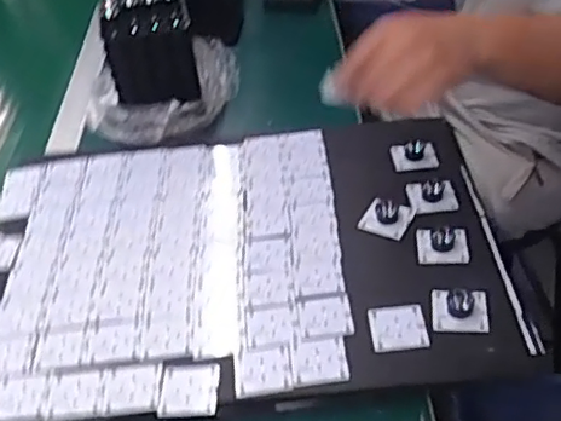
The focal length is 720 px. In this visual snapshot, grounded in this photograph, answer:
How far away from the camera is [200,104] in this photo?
892 millimetres

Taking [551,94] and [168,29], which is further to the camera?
[168,29]

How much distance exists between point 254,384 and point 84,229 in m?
0.27

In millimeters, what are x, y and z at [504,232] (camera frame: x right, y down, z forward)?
(344, 34, 1094)

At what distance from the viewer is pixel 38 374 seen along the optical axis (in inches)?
23.34

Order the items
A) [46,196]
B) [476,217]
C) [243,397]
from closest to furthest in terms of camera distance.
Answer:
[243,397] → [476,217] → [46,196]

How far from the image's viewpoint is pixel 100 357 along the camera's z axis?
0.60 m

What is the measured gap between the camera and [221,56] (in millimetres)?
967

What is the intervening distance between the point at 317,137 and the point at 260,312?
10.26 inches

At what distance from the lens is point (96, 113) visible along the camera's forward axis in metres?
0.93

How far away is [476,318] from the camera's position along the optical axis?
0.58 metres

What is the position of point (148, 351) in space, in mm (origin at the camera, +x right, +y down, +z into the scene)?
(-108, 115, 595)

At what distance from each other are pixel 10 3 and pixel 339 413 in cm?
221.5

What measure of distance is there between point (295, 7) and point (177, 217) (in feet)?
1.94

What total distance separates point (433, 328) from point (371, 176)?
0.705 feet

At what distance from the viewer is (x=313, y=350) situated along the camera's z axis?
0.58 meters

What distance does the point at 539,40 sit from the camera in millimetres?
683

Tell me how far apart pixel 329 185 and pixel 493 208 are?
16.54 inches

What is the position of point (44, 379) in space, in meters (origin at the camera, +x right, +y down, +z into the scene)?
(-0.190, 0.136, 0.588)

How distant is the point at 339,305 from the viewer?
24.05 inches

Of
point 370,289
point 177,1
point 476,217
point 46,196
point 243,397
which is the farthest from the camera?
point 177,1

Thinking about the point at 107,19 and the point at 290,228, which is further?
the point at 107,19

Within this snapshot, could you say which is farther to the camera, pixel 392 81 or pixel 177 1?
pixel 177 1
